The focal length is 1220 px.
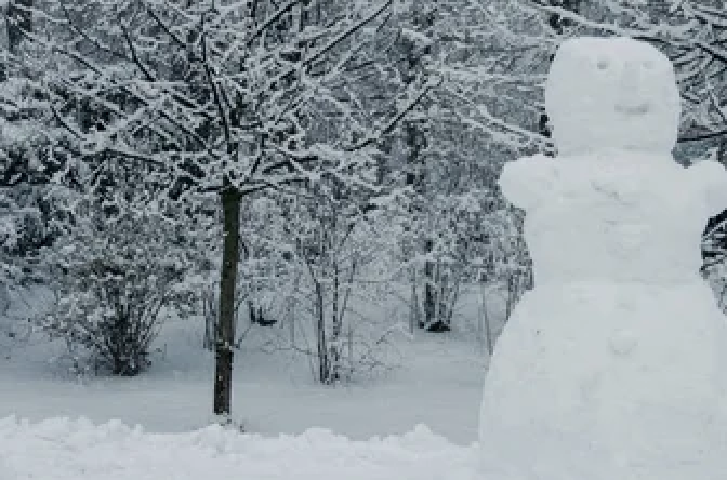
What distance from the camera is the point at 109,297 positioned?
11.5m

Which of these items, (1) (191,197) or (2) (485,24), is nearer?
(2) (485,24)

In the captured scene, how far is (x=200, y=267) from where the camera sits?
39.9 feet

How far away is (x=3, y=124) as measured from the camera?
1294 cm

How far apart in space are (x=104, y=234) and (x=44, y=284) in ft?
9.56

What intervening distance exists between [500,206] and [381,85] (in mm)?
2426

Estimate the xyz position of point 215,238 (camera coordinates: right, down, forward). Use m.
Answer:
(-1.47, -0.01, 12.12)

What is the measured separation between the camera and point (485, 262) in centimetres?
1275

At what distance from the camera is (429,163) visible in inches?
554

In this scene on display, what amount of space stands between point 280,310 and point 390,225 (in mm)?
1695

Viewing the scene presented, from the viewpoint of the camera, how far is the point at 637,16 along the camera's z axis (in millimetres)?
7066

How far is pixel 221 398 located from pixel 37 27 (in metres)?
5.66

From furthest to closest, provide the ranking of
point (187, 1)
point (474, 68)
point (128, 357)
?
point (128, 357) → point (187, 1) → point (474, 68)

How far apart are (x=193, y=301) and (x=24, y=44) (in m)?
3.11

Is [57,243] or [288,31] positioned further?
[57,243]

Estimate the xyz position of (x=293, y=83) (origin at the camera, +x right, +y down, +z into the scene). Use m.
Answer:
(-0.53, -1.19, 9.20)

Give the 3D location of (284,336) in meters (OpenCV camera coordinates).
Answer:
(-0.84, 1.03, 13.05)

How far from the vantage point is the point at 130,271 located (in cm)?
1134

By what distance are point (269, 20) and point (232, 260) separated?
1837 millimetres

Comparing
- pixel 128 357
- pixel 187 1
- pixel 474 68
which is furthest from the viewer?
pixel 128 357

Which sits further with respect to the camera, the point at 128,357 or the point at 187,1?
the point at 128,357

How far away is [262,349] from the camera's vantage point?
12.6m

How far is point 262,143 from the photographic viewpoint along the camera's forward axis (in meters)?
8.94
